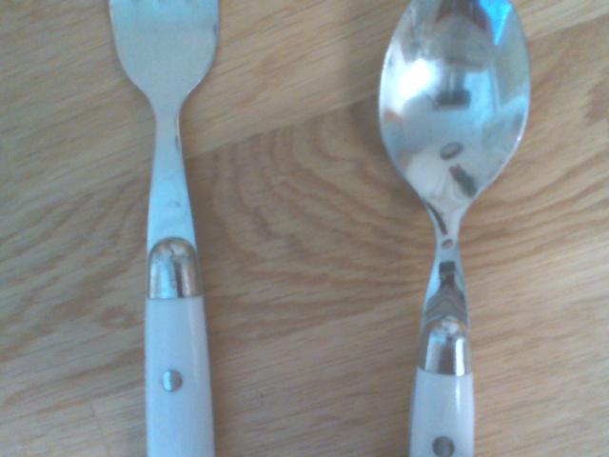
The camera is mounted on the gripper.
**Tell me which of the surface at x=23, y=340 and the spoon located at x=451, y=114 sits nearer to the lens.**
It's the spoon located at x=451, y=114.

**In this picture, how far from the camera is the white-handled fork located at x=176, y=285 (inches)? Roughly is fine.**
It's about 5 in away.

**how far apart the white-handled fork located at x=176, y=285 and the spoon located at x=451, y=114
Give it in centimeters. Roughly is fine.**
About 7 cm, straight-line.

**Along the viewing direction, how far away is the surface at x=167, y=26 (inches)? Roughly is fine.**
I'd say 6 in.

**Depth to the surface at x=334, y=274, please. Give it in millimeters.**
I'd say 146 mm.

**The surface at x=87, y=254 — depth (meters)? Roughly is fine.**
The camera is 0.15 m from the surface at x=87, y=254.

